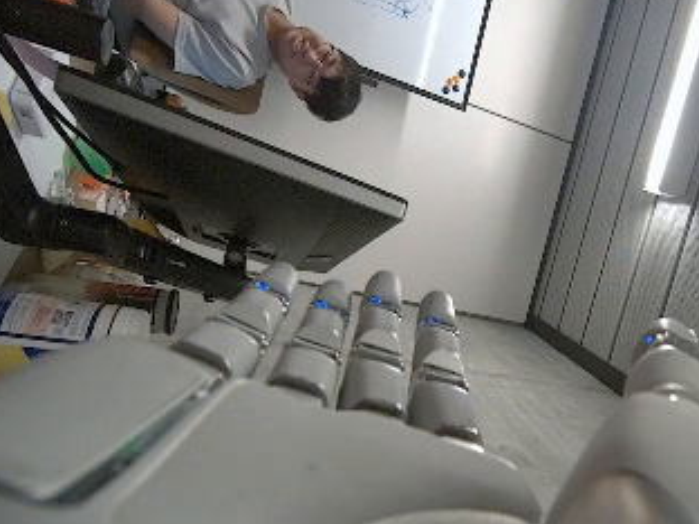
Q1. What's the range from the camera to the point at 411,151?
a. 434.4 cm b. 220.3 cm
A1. b. 220.3 cm

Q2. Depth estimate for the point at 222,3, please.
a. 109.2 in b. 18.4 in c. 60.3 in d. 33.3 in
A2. c. 60.3 in

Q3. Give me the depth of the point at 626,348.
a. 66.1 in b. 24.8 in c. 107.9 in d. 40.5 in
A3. a. 66.1 in

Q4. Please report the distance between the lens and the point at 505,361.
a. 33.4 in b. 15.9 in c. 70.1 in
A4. c. 70.1 in

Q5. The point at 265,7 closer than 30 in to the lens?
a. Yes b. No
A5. b. No

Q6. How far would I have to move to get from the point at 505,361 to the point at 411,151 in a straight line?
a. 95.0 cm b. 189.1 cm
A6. a. 95.0 cm

